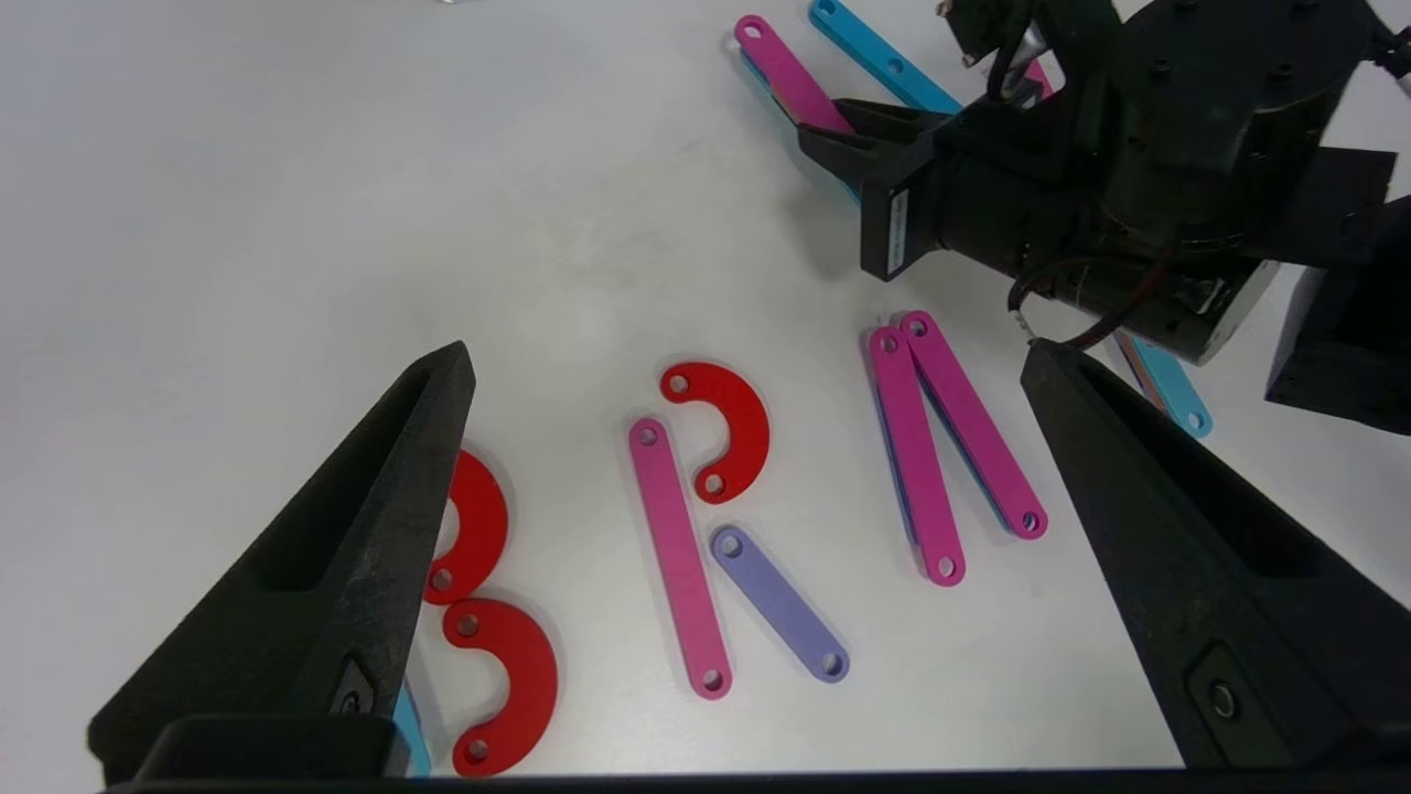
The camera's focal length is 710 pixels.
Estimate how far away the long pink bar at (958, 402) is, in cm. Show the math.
True span: about 13.0 cm
Endpoints: (907, 313), (1036, 537)
Apparent span = sqrt((1036 - 907)^2 + (537 - 313)^2) = 258 px
Distance = focal length * true span / apparent span = 710 * 13.0 / 258 = 35.8 cm
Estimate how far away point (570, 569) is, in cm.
31.8
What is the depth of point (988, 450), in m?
0.36
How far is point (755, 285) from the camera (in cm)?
36.4
